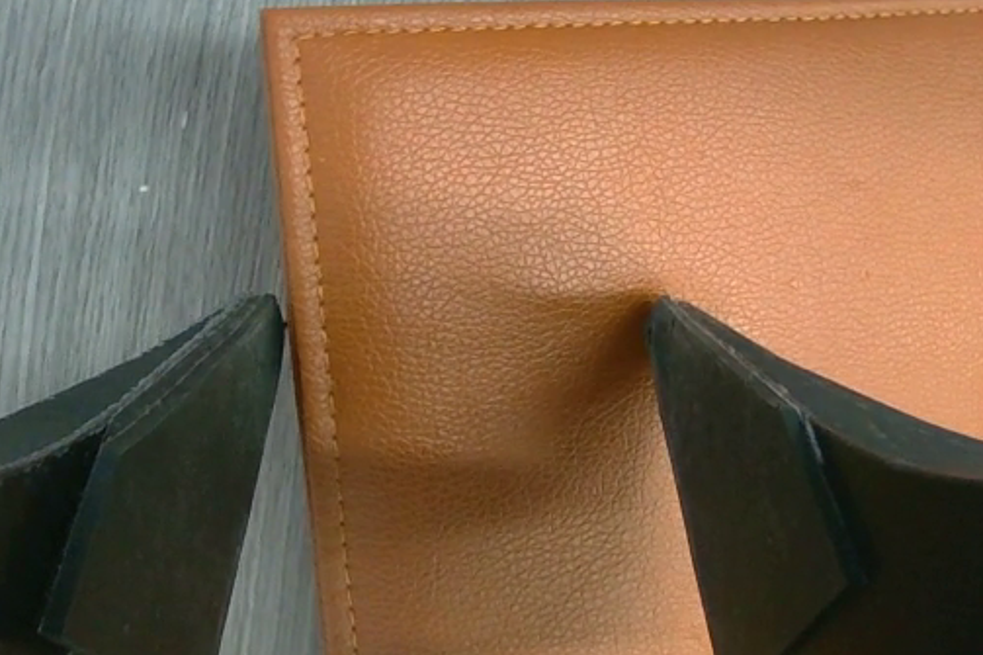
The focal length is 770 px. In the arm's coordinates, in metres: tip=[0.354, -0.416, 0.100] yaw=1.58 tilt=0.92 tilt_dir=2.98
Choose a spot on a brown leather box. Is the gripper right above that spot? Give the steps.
Brown leather box: pixel (507, 174)
Going straight down, the gripper lands at: (463, 311)
Offset right in the image ≈ 0.006 m
Offset up in the image ≈ 0.026 m
Image right, in the arm's axes = (cos(yaw), sin(yaw)) = (cos(1.58), sin(1.58)) = (-0.009, 1.000)
Image up, in the arm's axes = (-sin(yaw), cos(yaw)) = (-1.000, -0.009)
Move = offset right · image right + offset up · image up = 0.006 · (-0.009, 1.000) + 0.026 · (-1.000, -0.009) = (-0.026, 0.006) m
New position = tip + move = (0.354, -0.416) + (-0.026, 0.006) = (0.328, -0.410) m
Distance to move = √((-0.026)² + 0.006²) = 0.027 m
Lined up (within 0.02 m)? 0.027 ≥ 0.02, so no
